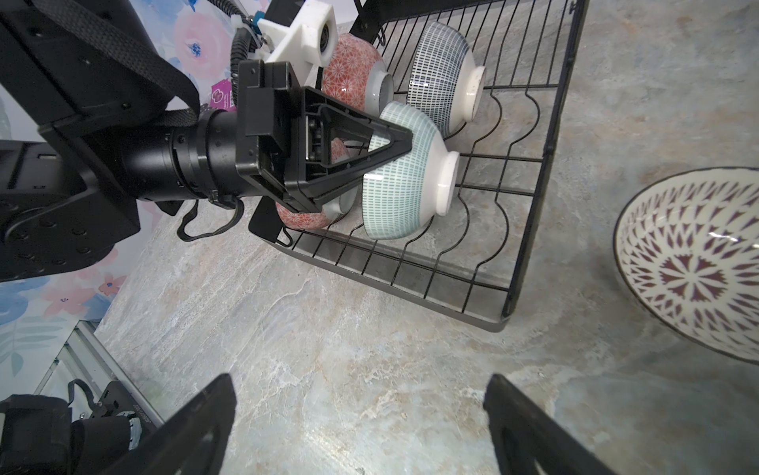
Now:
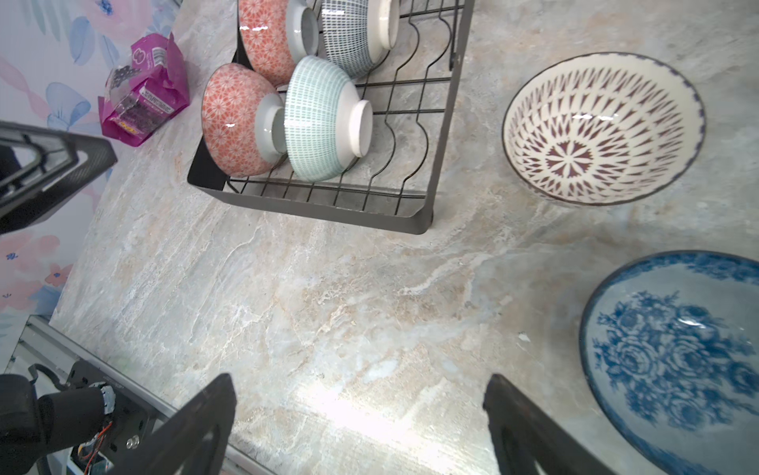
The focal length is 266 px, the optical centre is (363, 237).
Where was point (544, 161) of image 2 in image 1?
[657, 273]
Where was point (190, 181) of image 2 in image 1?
[249, 227]
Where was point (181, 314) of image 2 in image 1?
[218, 357]
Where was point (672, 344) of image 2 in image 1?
out of view
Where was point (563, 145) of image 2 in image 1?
[684, 259]
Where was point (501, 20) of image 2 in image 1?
[595, 102]
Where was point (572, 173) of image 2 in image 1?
[697, 296]
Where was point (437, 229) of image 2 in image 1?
[512, 326]
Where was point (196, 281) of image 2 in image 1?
[238, 323]
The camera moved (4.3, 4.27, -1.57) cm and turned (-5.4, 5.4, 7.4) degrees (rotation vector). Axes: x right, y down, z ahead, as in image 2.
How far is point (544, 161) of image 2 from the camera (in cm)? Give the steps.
Match in image 1: (657, 273)
Lens distortion: small
With the camera's turn undone = (657, 273) rotated by (5.4, -5.4, -7.4) degrees = (606, 213)
Parallax in x = 606 - 544 = 62 px
Pixels from centre = 606 - 363 = 243 px
Depth = (focal length × move right - pixels from centre × move ahead) / parallax = (266 × 4.3 - 243 × (-1.57)) / 62 = (1143.8 - (-381.51)) / 62 = 1525.31 / 62 = 24.6 cm
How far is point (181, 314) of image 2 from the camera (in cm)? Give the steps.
Match in image 1: (218, 357)
Lens distortion: small, but non-square pixels can throw off triangulation
Estimated depth ≈ 37.1 cm
